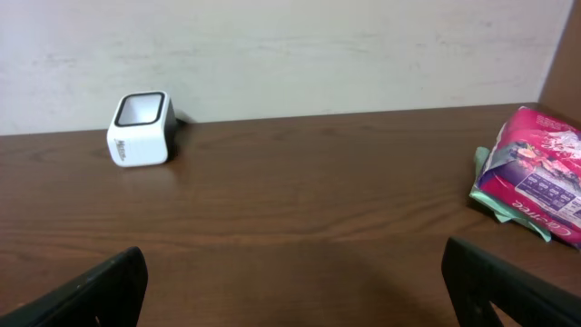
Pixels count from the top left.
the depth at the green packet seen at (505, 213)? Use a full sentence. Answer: The camera is separated from the green packet seen at (505, 213) by 0.316 m.
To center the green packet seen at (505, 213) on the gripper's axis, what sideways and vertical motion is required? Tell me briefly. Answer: Shift 0.234 m to the right and 0.111 m down.
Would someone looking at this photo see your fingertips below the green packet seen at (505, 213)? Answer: Yes.
